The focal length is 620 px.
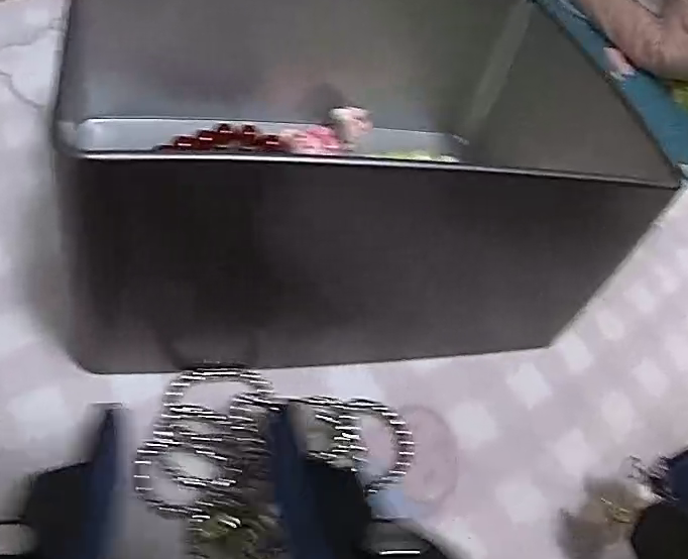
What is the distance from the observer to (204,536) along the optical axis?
0.118 metres

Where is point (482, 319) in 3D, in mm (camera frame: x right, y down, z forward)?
(34, 10, 150)

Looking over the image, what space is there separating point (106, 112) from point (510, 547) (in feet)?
0.550

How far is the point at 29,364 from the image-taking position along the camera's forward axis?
128 mm

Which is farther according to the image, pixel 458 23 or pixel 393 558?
pixel 458 23

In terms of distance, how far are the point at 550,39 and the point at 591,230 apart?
0.288 feet

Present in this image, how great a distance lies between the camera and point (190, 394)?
0.136 m

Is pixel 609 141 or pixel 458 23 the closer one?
pixel 609 141

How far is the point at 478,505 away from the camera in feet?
0.461

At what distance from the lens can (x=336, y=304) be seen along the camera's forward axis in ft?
0.417

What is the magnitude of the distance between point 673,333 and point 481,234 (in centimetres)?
12.7

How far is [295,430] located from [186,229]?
0.042 meters

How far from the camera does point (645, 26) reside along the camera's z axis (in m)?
1.053

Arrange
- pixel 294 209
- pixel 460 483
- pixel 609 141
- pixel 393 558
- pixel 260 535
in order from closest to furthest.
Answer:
pixel 393 558 → pixel 294 209 → pixel 260 535 → pixel 460 483 → pixel 609 141

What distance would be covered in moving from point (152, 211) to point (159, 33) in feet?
0.301

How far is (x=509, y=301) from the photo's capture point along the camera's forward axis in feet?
0.476

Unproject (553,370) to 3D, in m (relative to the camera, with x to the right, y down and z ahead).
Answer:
(0.062, 0.026, 0.173)

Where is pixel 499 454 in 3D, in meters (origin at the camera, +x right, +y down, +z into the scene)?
(0.041, 0.044, 0.151)

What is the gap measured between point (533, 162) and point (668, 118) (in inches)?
39.76

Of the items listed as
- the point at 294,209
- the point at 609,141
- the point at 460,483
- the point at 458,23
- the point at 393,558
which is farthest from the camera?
the point at 458,23

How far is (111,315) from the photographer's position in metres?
0.115

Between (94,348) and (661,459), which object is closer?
(94,348)

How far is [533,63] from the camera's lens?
19.6 cm
